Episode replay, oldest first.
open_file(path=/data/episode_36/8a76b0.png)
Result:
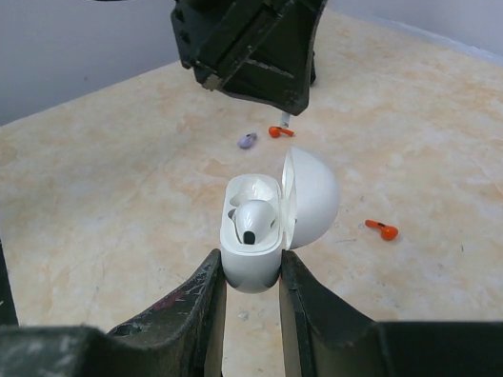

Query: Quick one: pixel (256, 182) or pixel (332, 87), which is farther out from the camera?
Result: pixel (332, 87)
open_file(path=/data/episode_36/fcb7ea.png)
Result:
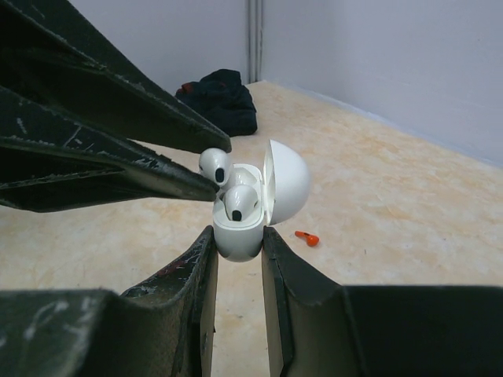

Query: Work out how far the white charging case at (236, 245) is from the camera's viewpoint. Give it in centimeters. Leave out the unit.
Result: 12
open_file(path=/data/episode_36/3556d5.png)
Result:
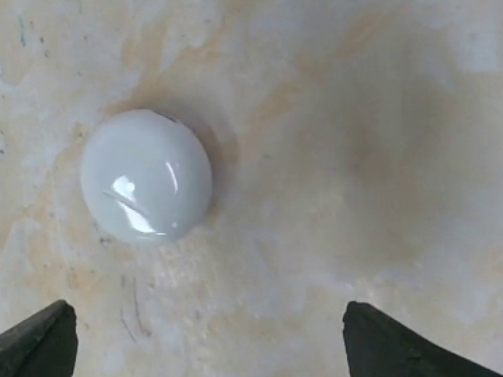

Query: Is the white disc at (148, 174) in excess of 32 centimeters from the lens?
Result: no
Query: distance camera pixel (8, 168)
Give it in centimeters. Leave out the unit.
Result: 22
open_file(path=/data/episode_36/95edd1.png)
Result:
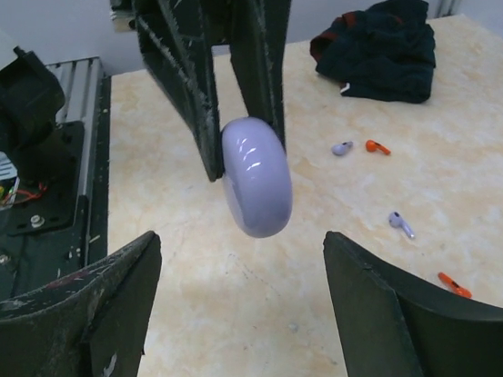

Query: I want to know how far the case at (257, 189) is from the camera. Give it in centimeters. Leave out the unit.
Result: 13
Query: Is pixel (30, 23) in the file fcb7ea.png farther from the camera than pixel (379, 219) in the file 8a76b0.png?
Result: no
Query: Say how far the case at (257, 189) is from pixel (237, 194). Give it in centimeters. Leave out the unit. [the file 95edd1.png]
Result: 1
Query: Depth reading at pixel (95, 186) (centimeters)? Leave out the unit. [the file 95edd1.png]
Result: 46
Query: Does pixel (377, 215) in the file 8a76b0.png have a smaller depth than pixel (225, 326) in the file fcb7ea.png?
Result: no
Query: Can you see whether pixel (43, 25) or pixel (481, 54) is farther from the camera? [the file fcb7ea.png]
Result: pixel (481, 54)
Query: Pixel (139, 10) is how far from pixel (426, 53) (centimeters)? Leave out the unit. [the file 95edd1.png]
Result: 54
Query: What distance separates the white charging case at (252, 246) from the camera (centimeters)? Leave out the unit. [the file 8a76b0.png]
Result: 12
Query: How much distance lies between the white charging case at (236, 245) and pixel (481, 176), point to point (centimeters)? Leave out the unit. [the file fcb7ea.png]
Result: 55
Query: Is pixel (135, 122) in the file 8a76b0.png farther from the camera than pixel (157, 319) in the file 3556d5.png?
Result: yes
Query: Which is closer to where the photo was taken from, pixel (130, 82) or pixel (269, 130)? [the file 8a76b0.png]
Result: pixel (269, 130)
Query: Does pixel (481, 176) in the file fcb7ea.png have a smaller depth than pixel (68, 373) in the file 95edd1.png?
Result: no
